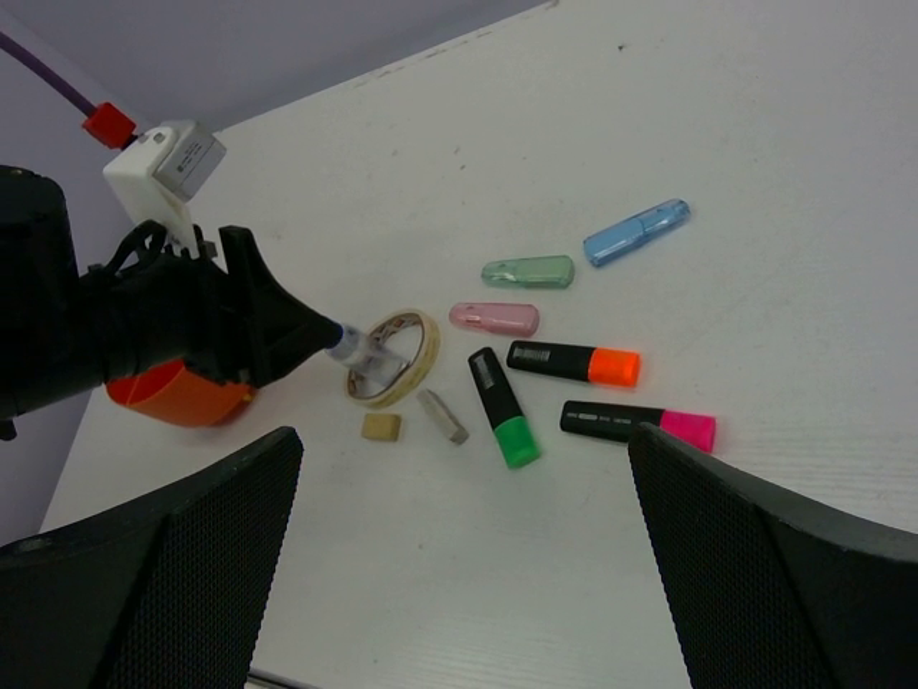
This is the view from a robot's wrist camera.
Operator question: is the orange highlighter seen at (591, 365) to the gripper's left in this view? no
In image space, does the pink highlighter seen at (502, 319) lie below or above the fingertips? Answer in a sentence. In the camera image, the pink highlighter seen at (502, 319) is above the fingertips.
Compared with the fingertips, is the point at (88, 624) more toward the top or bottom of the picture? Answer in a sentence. The point at (88, 624) is nearer the bottom of the picture than the fingertips.
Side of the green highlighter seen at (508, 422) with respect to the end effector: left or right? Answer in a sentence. The green highlighter seen at (508, 422) is positioned to the gripper's right.
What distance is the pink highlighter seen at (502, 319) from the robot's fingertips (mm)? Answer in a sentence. The straight-line distance between the gripper tips and the pink highlighter seen at (502, 319) is 329 mm.
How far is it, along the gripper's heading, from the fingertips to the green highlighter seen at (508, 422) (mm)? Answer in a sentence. For the fingertips to be even with the green highlighter seen at (508, 422), the arm must advance 153 mm.
